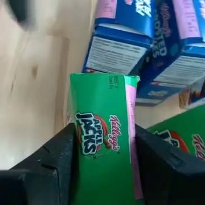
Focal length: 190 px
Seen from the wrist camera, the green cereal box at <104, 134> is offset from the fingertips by 0.3 cm to the left.
